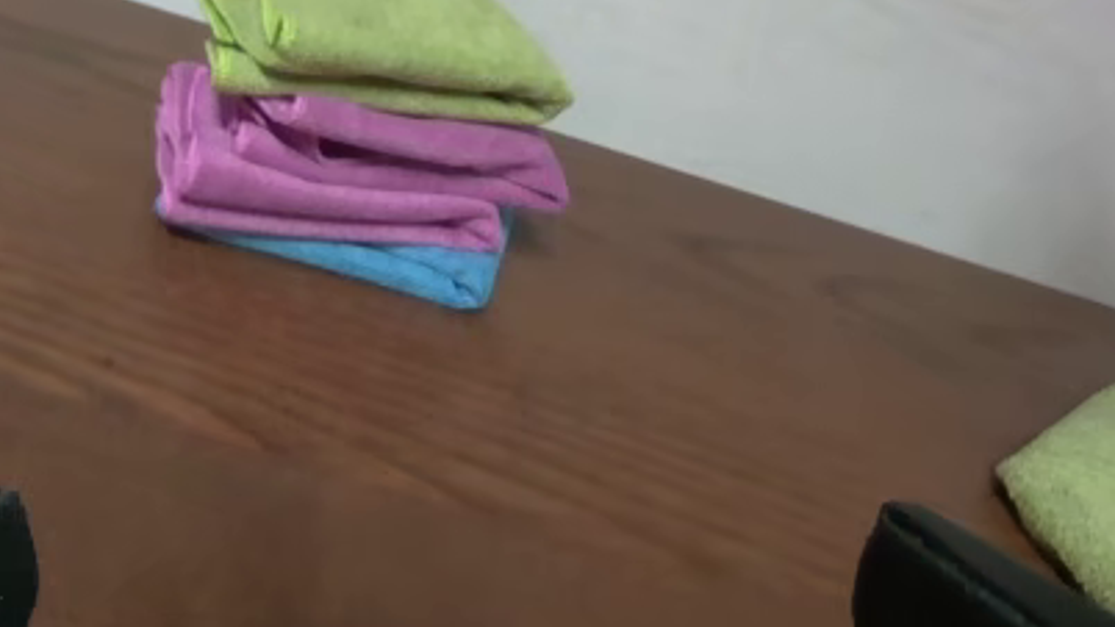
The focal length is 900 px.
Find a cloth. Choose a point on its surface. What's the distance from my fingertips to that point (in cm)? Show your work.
Where the fingertips would meet: pixel (432, 539), depth ≈ 9.5 cm
Cloth: pixel (381, 29), depth ≈ 38.9 cm
Forward = object depth - fingertip depth = 38.9 - 9.5 = 29.4 cm
Right of the fingertips ≈ -2.5 cm
Down from the fingertips ≈ -11.6 cm
Total distance = sqrt(forward^2 + right^2 + down^2) = sqrt(29.4^2 + (-2.5)^2 + (-11.6)^2) = 31.7 cm
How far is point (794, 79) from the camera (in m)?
0.622
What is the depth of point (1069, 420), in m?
0.459
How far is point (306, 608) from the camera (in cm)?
26.5
